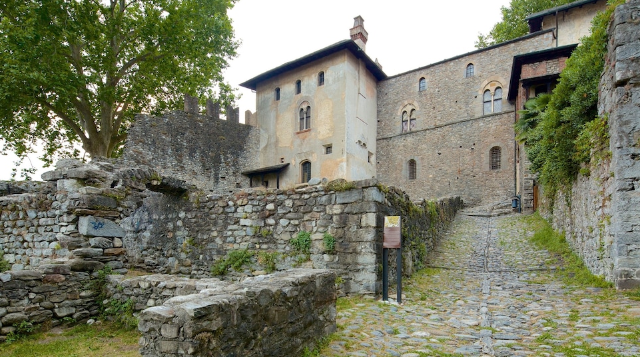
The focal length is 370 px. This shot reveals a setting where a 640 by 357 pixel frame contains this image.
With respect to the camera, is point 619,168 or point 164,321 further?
point 619,168

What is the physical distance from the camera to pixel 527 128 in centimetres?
1668

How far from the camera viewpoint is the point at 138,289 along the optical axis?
6.08 m

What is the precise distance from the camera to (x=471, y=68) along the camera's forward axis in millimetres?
27310

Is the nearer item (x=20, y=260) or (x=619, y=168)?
(x=619, y=168)

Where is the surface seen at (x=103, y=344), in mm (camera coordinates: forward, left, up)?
(5440, 3091, -2375)

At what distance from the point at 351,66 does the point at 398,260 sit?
22597 mm

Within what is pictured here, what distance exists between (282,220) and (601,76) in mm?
7524

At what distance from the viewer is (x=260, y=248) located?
8320 millimetres

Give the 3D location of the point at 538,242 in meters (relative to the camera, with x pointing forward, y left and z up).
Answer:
(12.06, -7.16, -2.10)

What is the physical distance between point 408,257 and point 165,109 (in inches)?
869

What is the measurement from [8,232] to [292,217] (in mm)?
6278

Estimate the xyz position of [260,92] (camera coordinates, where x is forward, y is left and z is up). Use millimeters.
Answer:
(31650, 4986, 7285)

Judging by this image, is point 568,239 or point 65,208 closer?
point 65,208

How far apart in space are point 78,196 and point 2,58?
50.5 ft

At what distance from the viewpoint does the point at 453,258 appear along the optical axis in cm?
1145

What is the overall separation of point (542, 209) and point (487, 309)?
38.4 ft

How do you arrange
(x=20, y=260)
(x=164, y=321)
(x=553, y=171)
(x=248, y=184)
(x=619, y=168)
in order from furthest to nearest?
(x=248, y=184) → (x=553, y=171) → (x=20, y=260) → (x=619, y=168) → (x=164, y=321)

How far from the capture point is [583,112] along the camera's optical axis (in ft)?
28.3

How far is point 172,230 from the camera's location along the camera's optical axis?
9.67 m

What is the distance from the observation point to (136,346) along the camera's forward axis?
531cm

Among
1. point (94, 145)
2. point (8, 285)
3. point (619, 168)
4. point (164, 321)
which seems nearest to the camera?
point (164, 321)

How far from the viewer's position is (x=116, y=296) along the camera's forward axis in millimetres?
6476
